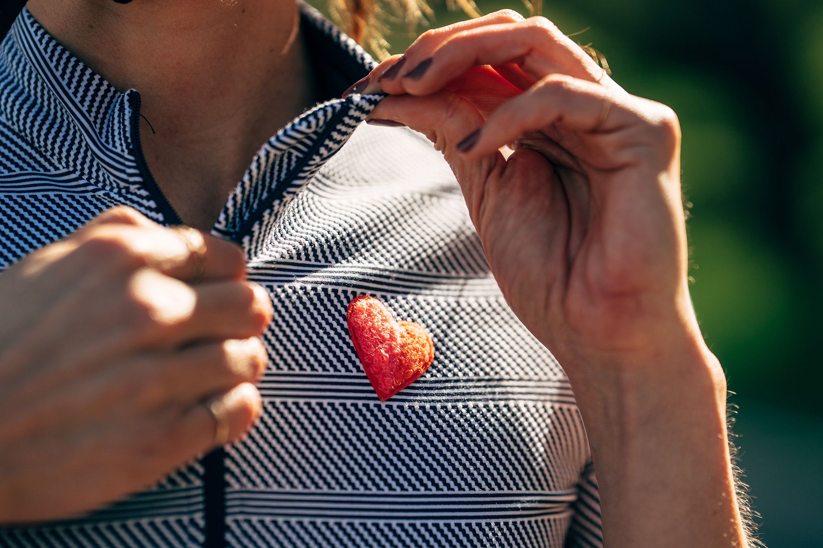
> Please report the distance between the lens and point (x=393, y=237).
0.456 m.
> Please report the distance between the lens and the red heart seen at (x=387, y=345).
0.417 m.
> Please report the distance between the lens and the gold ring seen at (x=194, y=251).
0.348 m.
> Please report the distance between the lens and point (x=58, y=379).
0.327 m.
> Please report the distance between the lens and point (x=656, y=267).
0.408 m.
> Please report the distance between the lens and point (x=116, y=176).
0.397 m.
